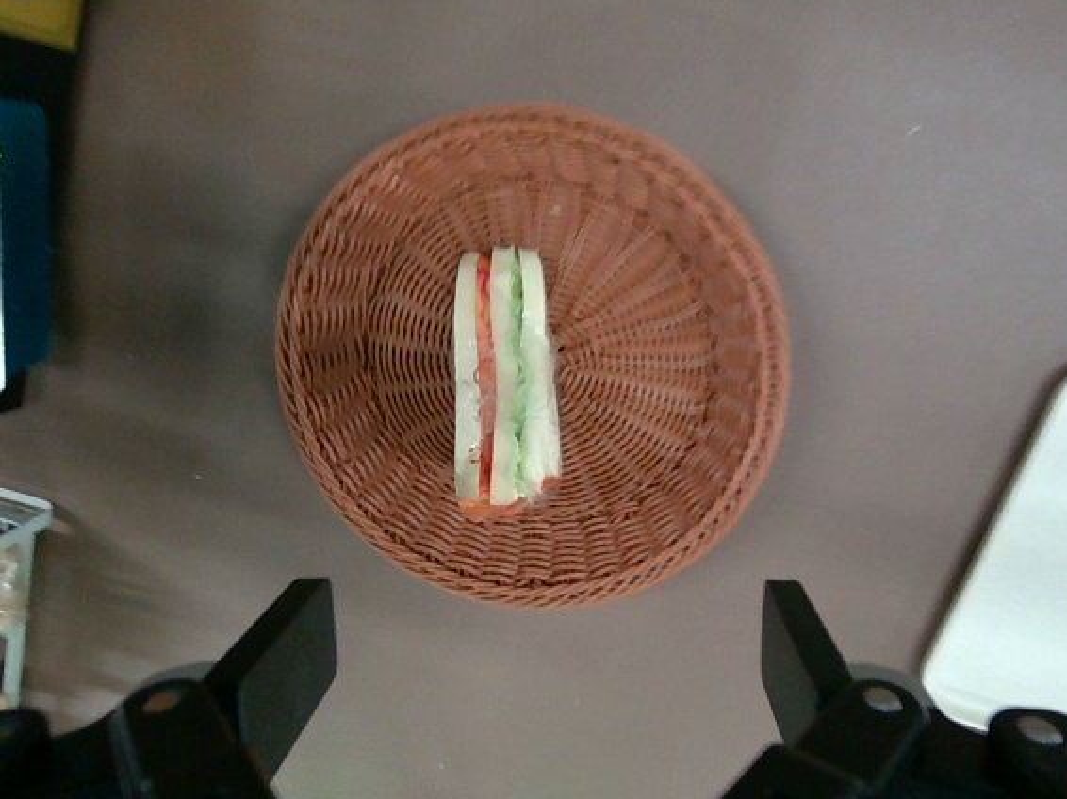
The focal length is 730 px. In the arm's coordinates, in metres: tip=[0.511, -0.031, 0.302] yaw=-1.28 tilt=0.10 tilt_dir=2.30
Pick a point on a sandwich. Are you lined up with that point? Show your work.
Sandwich: at (502, 381)
Where the gripper would land: (626, 344)
Offset right in the image: about -0.061 m
Offset up in the image: about -0.006 m
Image right, in the arm's axes = (cos(yaw), sin(yaw)) = (cos(-1.28), sin(-1.28)) = (0.287, -0.958)
Image up, in the arm's axes = (-sin(yaw), cos(yaw)) = (0.958, 0.287)
Move = offset right * image right + offset up * image up = -0.061 * (0.287, -0.958) + (-0.006) * (0.958, 0.287) = (-0.023, 0.057) m
Target = tip + move = (0.511, -0.031) + (-0.023, 0.057) = (0.488, 0.026) m
Length of the move = sqrt((-0.023)^2 + 0.057^2) = 0.061 m
Lined up (within 0.02 m)? 0.061 >= 0.02, so no
